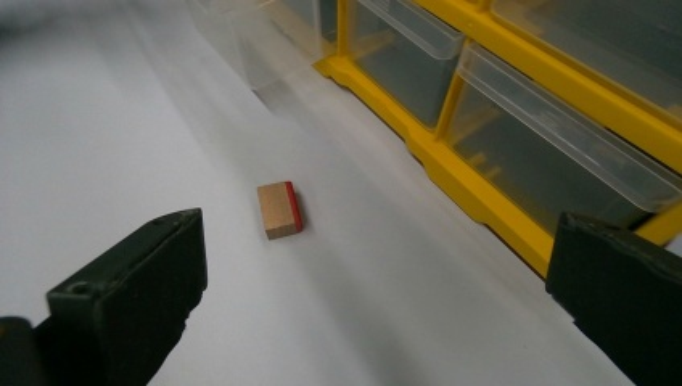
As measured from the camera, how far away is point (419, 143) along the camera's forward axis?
10.04 inches

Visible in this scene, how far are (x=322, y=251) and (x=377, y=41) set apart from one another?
160 mm

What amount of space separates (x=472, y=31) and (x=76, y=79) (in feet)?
1.153

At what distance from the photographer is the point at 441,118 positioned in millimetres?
237

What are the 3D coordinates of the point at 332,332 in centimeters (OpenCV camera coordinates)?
(-0.5, 8.1, 20.3)

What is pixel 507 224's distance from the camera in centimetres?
21.8

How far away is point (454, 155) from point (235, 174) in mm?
162

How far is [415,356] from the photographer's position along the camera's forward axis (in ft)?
0.640

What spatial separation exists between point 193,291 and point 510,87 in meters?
0.165

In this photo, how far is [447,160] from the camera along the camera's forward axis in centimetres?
24.6

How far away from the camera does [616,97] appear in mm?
139

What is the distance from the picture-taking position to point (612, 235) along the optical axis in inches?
2.83

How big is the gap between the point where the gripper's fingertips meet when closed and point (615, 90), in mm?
115

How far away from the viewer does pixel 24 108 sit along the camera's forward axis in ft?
1.001

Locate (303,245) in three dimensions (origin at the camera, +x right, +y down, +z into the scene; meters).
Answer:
(-0.025, 0.035, 0.234)

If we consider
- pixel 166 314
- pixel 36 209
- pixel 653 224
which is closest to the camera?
pixel 166 314

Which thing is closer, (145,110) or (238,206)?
(238,206)

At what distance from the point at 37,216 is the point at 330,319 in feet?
0.720

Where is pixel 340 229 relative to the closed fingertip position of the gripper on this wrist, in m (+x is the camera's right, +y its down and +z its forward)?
(-0.009, 0.018, 0.128)

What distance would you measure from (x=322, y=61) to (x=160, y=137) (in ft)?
0.504

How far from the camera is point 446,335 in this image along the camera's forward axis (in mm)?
201

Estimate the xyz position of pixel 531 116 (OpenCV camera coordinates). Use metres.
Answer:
(0.091, -0.036, 0.166)

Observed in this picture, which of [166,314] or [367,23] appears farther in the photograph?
[367,23]

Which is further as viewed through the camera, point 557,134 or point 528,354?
point 528,354

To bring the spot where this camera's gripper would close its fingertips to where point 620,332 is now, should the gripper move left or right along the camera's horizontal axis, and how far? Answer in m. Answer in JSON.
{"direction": "right", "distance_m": 0.047}

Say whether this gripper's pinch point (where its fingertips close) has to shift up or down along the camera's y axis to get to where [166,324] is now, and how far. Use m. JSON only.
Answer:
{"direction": "down", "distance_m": 0.020}

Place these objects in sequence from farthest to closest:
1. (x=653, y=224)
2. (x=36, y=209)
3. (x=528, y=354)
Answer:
(x=36, y=209) → (x=528, y=354) → (x=653, y=224)
